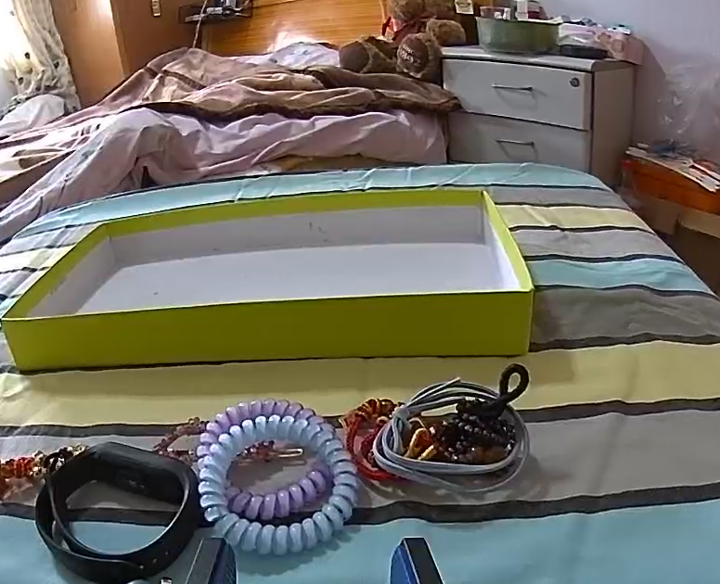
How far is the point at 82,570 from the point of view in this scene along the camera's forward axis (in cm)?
15.5

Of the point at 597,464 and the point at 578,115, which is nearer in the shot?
the point at 597,464

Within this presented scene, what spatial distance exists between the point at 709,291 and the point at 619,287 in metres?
0.068

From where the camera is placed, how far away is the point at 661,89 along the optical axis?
1.396m

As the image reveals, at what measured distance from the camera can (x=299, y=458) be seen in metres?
0.207

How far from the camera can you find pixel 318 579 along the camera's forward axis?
0.158 m

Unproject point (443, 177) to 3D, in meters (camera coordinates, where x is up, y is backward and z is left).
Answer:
(0.107, -0.518, -0.077)

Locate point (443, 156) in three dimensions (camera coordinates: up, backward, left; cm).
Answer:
(35.0, -141.9, -21.1)

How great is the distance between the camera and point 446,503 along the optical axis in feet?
0.608

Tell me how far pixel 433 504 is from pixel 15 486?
0.573 feet

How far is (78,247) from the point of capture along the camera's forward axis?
1.193ft

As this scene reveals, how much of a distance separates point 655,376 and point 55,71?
3.082 m

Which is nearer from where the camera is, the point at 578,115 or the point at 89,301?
the point at 89,301

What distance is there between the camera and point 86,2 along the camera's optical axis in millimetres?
2229

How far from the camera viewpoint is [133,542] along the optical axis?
0.174m

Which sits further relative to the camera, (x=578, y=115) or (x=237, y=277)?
(x=578, y=115)

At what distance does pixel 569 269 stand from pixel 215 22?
2490 mm
